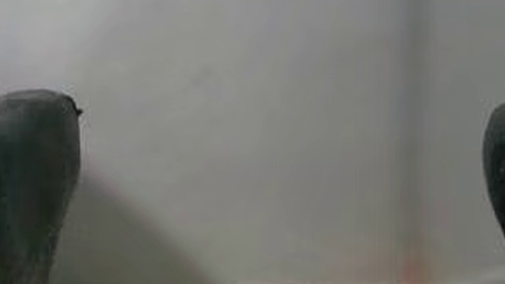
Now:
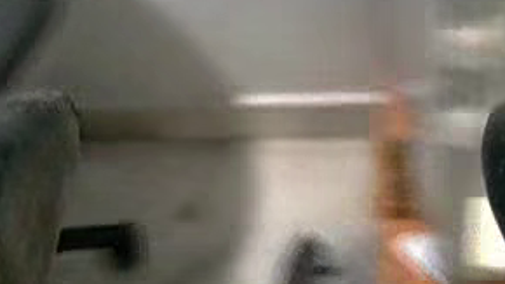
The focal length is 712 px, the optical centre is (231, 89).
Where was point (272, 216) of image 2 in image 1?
out of view
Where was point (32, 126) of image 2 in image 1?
on the gripper
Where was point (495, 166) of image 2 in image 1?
on the gripper
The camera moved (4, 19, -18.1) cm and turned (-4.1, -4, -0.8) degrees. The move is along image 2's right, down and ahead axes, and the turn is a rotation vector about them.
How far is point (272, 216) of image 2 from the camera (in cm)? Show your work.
In image 1: out of view, so can't triangulate
Depth ≈ 105.3 cm
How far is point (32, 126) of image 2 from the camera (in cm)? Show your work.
In image 1: it moves with the camera, so can't triangulate
Depth ≈ 8.2 cm
